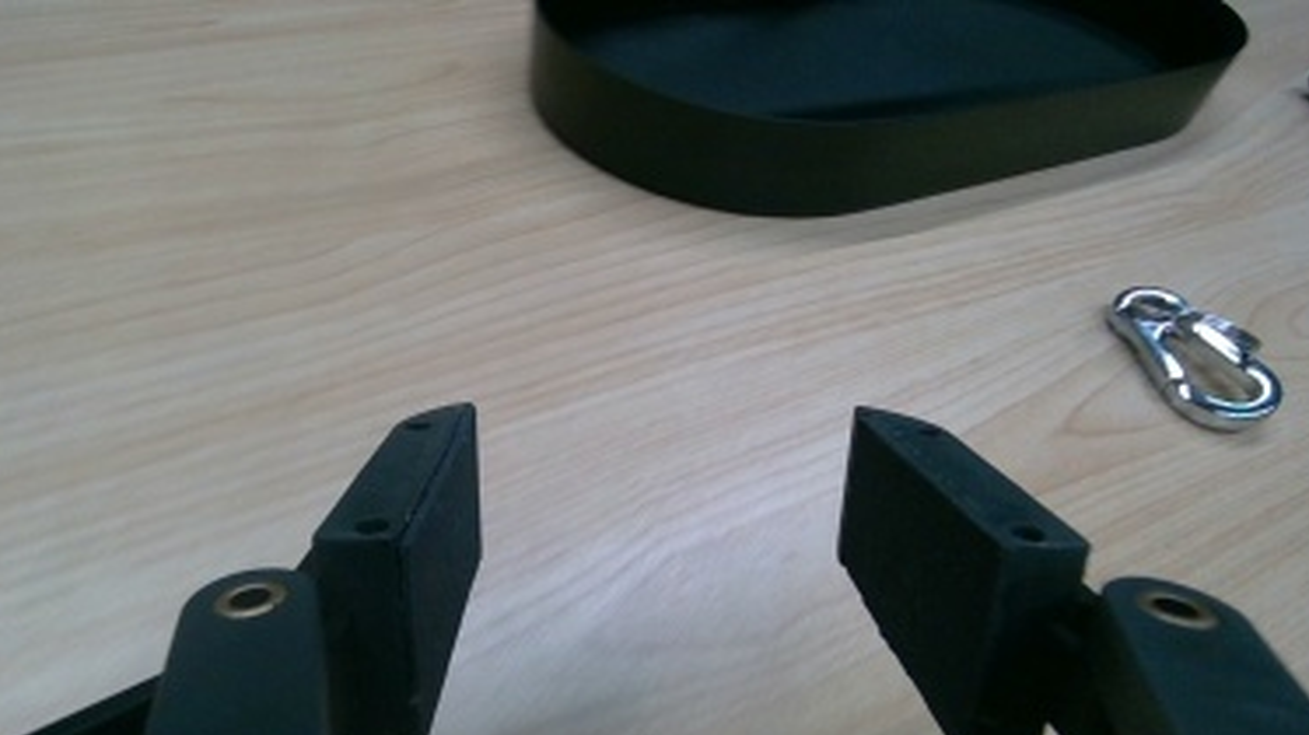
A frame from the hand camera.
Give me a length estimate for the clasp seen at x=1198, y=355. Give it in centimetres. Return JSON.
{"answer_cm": 4.7}
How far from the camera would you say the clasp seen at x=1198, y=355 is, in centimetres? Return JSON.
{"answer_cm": 19.7}
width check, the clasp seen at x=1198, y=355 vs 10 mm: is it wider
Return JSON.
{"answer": true}
